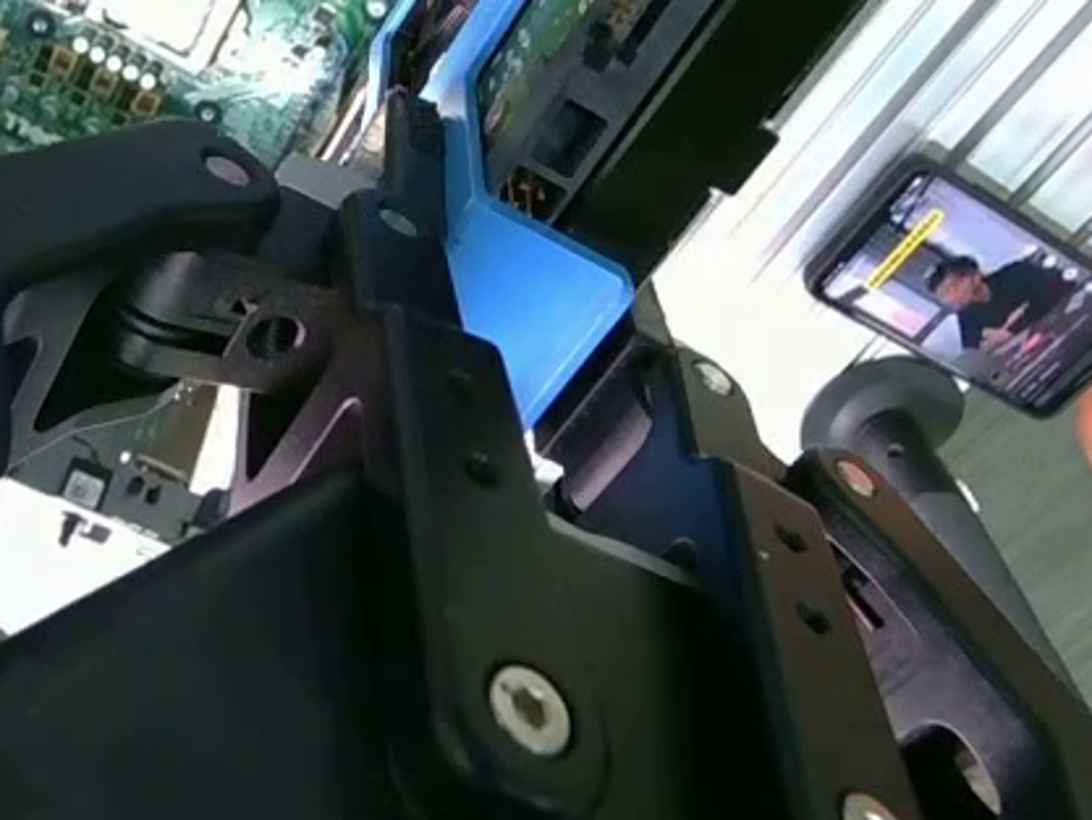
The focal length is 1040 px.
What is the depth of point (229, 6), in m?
0.407
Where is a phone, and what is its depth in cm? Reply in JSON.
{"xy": [930, 263], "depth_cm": 47.1}
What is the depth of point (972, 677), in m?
0.095
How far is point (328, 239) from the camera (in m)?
0.115
